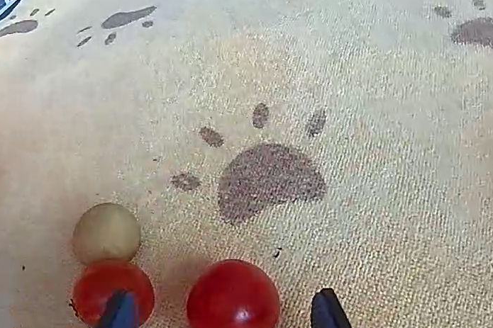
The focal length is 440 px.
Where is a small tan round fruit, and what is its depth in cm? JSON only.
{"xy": [108, 233], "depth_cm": 15.9}
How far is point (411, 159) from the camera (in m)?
0.16
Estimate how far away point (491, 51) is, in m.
0.18
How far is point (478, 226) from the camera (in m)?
0.14
